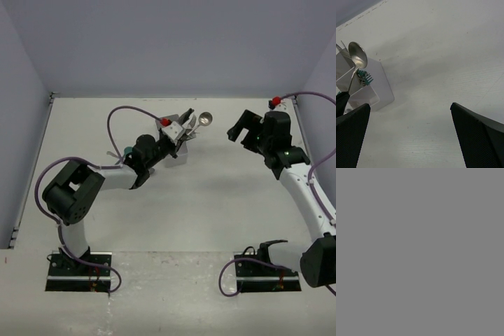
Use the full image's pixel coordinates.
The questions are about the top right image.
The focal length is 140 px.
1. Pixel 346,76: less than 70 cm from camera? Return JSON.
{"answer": true}
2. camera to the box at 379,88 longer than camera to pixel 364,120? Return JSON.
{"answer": true}
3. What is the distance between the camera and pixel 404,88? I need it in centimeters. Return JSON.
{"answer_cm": 40.5}
